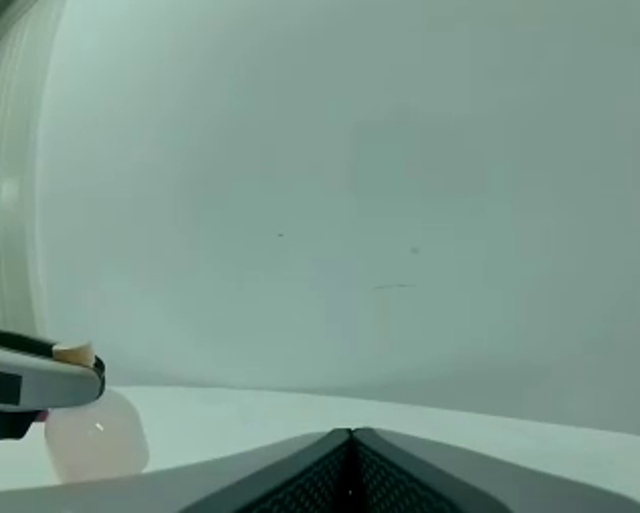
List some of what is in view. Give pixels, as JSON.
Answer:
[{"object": "bottle", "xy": [95, 435]}]

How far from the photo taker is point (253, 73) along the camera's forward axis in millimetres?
477

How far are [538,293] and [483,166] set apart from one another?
19.5 cm

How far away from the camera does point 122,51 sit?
0.570m

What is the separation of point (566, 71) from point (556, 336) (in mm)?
403

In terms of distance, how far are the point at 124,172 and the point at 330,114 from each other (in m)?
0.414

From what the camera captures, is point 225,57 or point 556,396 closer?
point 556,396

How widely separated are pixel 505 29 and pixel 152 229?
0.674 m

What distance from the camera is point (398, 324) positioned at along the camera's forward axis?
16.32 inches

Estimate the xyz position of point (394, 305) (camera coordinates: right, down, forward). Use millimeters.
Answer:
(105, 69, 416)

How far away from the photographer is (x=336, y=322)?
43.9 cm

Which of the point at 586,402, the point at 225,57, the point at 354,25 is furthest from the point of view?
the point at 225,57

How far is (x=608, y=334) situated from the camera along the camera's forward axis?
326mm

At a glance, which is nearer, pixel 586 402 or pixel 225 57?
pixel 586 402

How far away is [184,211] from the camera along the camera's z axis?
0.511 meters

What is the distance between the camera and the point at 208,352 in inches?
19.71

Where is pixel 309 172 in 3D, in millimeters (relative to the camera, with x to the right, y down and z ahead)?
(-16, -124, 450)

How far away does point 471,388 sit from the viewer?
0.384 m
